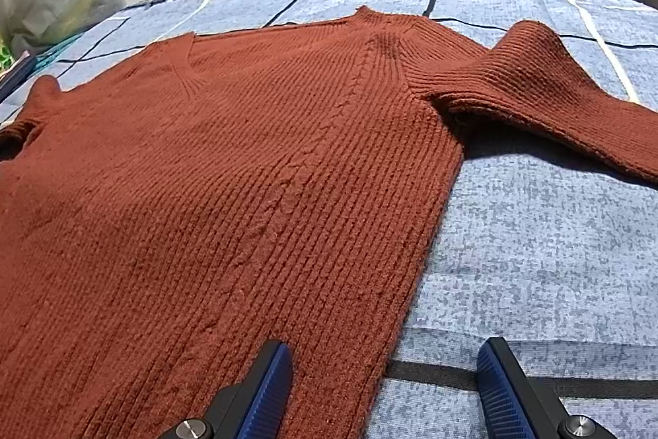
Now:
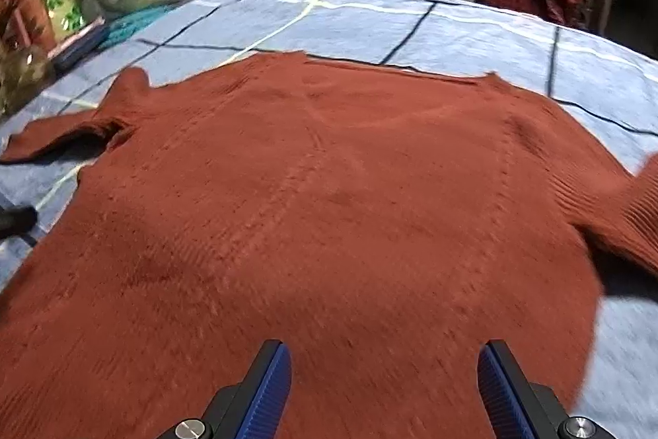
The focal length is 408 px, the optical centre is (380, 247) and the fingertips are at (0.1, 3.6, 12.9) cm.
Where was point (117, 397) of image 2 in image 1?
[5, 327]
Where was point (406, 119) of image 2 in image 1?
[274, 60]
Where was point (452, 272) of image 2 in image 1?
[287, 157]
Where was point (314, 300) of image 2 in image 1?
[155, 203]
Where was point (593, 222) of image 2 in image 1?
[444, 90]
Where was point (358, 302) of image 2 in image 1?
[193, 196]
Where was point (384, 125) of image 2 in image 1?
[253, 68]
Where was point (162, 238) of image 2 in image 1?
[49, 191]
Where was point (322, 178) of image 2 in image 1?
[189, 118]
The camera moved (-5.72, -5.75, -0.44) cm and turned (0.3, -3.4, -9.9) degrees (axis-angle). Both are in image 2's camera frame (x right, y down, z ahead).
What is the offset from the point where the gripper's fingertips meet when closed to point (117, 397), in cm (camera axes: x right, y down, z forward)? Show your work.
Same point in image 1: (5, 327)
Lens distortion: too large to triangulate
Estimated depth: about 14.2 cm
Right of the camera: about -11.5 cm
Down from the camera: about 6.6 cm
From the fingertips = (right, down, depth) - fingertips = (-11.5, 6.6, 14.2) - (0.1, 3.6, 12.9) = (-11.6, 3.0, 1.3) cm
Would closing now pinch that exact spot? no
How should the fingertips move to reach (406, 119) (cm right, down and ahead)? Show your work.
Same point in image 1: (274, 60)
Lens distortion: too large to triangulate
Estimated depth: about 28.5 cm
Right of the camera: about 1.9 cm
Down from the camera: about -9.2 cm
From the fingertips = (right, down, depth) - fingertips = (1.9, -9.2, 28.5) - (0.1, 3.6, 12.9) = (1.8, -12.8, 15.6) cm
Would closing now pinch that exact spot? no
